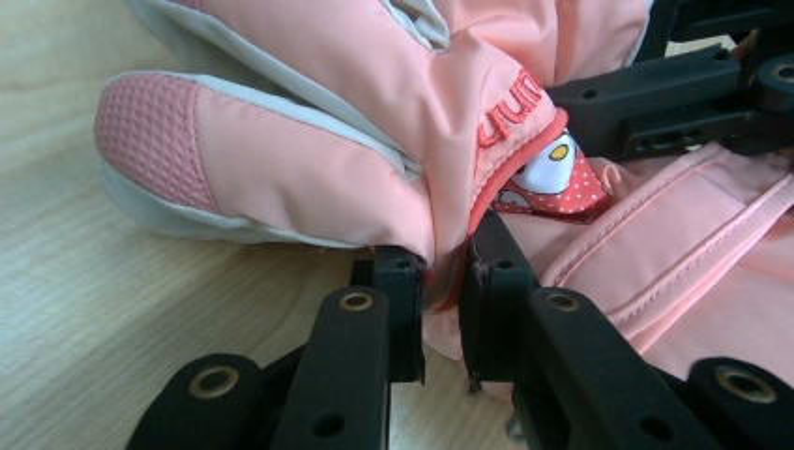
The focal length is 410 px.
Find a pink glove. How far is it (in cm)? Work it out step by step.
Pixel: (379, 169)
Edge pixels: (98, 145), (557, 145)
Size in pixels = 557 − 98 = 459 px
Real size ≈ 8.5 cm
Depth = focal length × real size ÷ size in pixels = 410 × 8.5 ÷ 459 = 7.6 cm
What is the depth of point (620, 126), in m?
0.082
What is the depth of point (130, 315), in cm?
10.2
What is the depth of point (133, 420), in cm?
9.6
